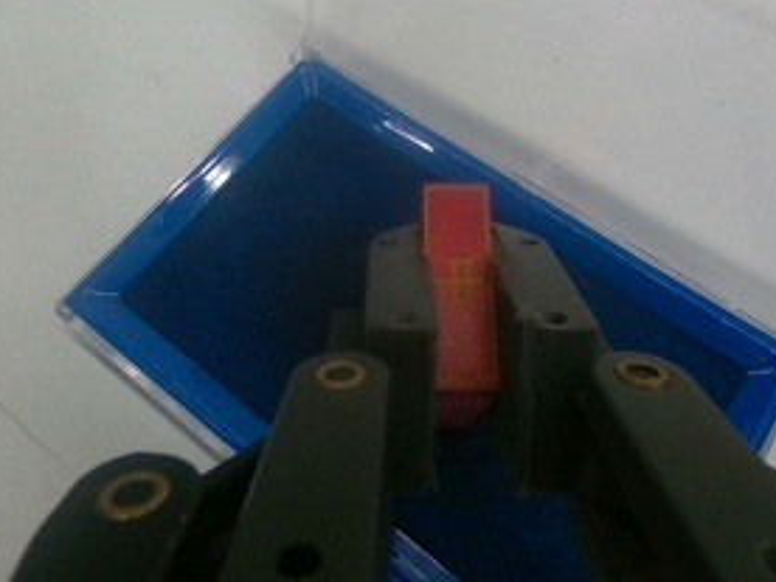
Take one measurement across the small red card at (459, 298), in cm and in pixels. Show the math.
Actual size ≈ 3.9 cm
Endpoints: (455, 183), (465, 418)
Apparent size = √((465 - 455)² + (418 - 183)²) = 235 px
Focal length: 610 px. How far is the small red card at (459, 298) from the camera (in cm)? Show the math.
Distance from the camera = focal length · actual size / apparent size = 610 · 3.9 / 235 = 10.1 cm
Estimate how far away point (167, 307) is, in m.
0.131
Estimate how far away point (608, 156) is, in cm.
16.2
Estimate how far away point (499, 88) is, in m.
0.171
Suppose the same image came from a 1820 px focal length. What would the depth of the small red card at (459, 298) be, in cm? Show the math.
Distance from the camera = focal length · actual size / apparent size = 1820 · 3.9 / 235 = 30.2 cm
